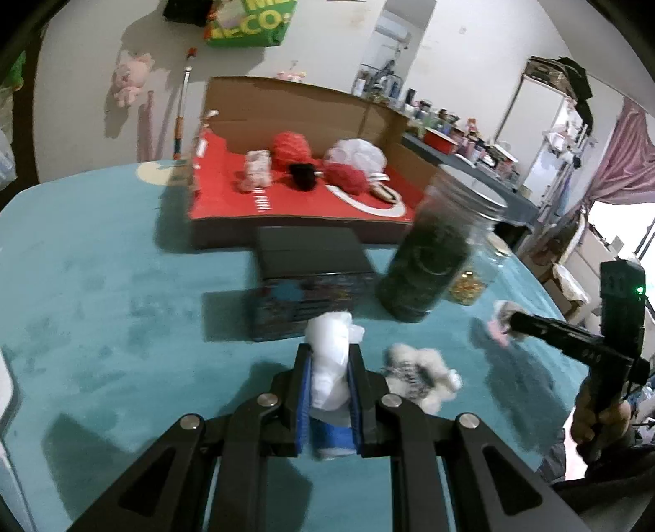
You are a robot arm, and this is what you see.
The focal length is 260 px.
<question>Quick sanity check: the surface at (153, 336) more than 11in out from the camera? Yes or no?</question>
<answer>no</answer>
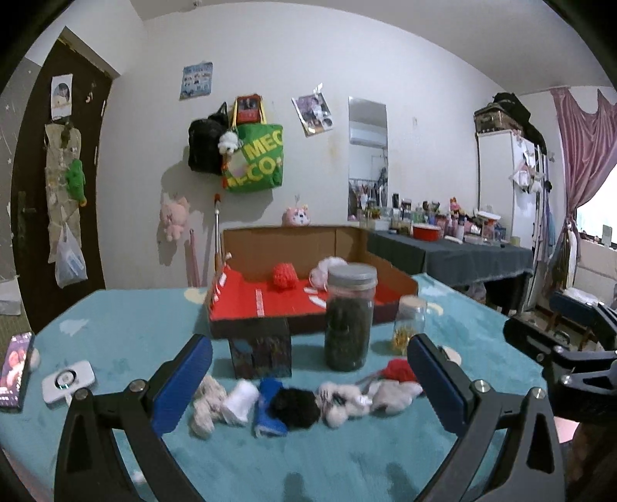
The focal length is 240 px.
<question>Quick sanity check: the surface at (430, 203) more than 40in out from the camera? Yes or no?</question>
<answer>yes</answer>
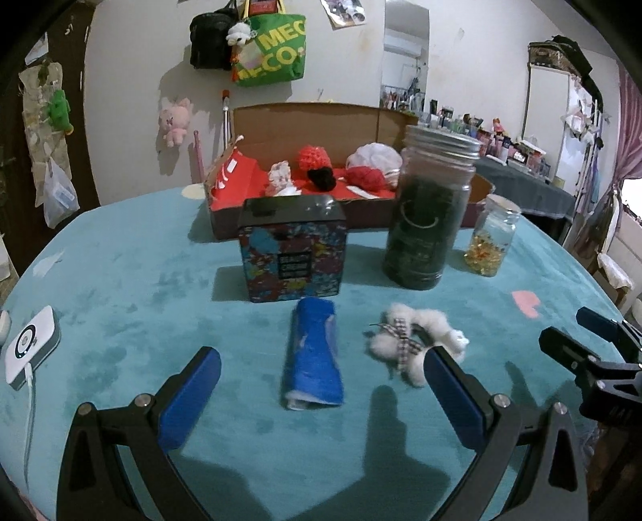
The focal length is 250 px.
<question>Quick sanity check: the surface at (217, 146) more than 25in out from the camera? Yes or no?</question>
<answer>yes</answer>
